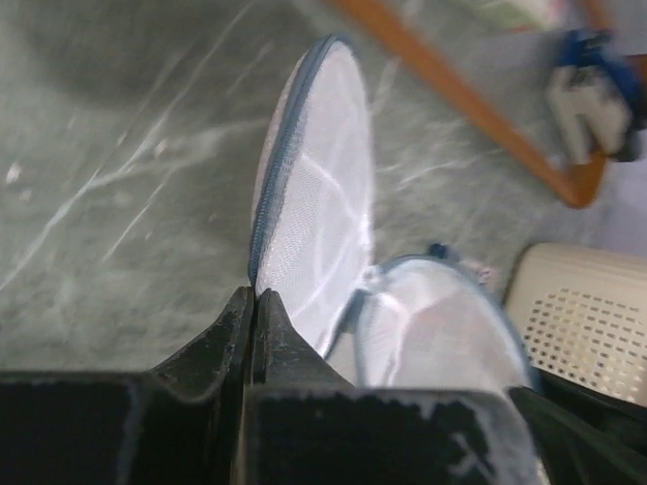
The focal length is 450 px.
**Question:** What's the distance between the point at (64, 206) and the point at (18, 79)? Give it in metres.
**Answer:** 0.056

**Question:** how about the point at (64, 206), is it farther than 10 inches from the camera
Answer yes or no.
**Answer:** no

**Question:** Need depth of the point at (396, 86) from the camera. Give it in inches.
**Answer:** 13.1

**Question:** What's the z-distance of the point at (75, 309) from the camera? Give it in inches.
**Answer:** 8.1

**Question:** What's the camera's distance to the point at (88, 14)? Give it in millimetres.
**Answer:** 182

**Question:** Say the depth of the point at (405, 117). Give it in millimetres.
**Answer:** 347

